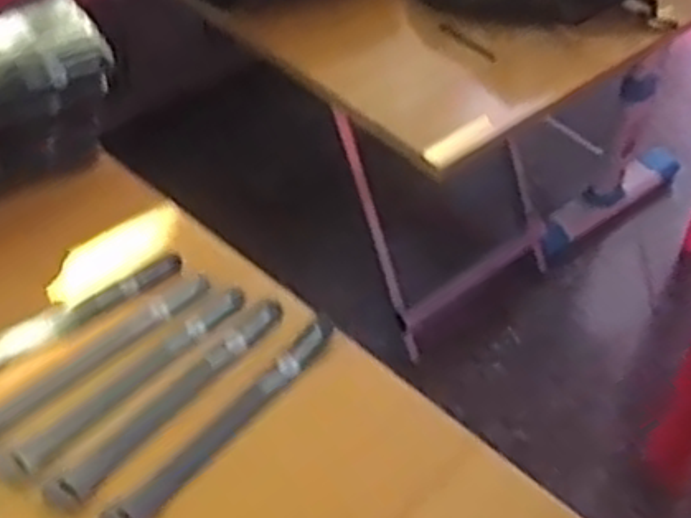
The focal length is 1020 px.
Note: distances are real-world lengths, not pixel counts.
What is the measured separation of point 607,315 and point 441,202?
296 millimetres

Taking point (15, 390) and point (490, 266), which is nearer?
point (15, 390)

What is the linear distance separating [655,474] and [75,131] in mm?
860

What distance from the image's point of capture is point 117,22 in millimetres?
1260

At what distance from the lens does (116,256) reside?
0.703 metres

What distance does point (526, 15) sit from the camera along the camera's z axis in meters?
1.031

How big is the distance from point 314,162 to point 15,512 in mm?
833

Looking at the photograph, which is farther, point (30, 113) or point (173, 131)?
point (173, 131)

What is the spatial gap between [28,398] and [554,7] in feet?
2.210

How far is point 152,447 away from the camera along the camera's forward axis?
596 millimetres

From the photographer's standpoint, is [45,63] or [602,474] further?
[602,474]

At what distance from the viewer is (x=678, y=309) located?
152.0 centimetres

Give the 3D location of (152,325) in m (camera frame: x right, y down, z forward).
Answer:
(-0.126, 0.044, 0.666)

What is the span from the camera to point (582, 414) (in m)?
1.341

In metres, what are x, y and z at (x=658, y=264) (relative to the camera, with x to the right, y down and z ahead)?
(0.470, 0.009, 1.555)

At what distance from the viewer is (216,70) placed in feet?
4.266

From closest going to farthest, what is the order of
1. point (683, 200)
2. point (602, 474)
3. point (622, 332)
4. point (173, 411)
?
point (173, 411) → point (602, 474) → point (622, 332) → point (683, 200)

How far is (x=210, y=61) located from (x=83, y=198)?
0.582m

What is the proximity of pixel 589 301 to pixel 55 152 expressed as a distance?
0.927m

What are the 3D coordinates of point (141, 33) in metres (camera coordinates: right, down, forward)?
(-0.255, -0.281, 1.275)

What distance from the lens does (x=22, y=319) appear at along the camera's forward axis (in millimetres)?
666

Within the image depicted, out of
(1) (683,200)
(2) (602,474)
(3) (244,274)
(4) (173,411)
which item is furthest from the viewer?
(1) (683,200)

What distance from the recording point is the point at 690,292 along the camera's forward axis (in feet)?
5.029
